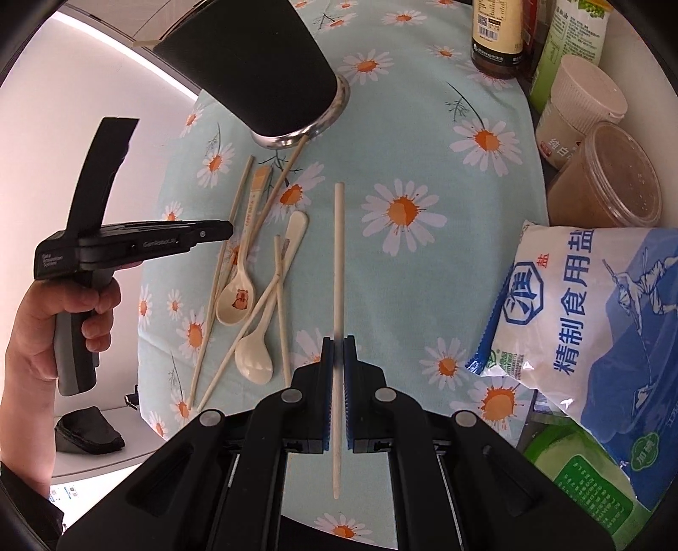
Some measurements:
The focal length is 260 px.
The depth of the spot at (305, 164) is 0.222 m.
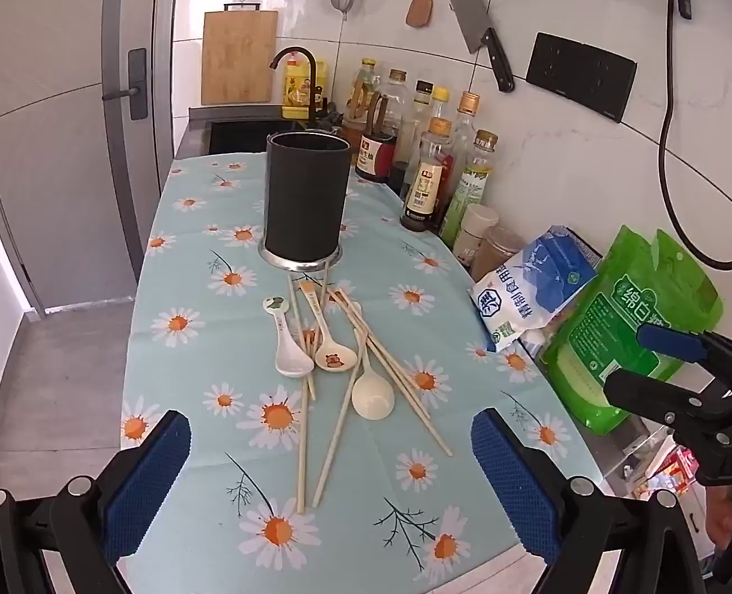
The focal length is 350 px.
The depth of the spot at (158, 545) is 0.178 m.
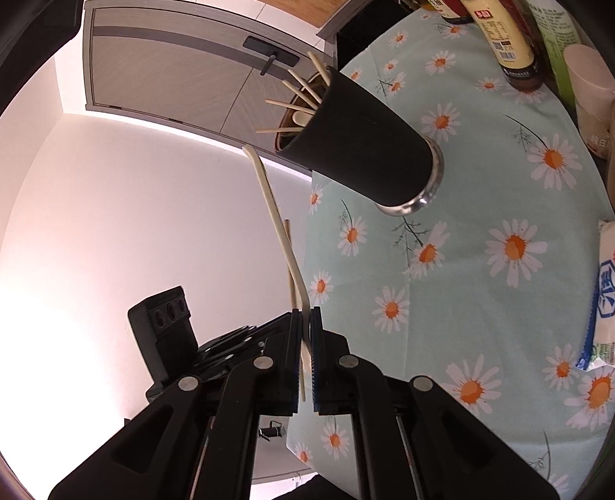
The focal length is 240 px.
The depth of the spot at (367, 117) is 0.186 m.
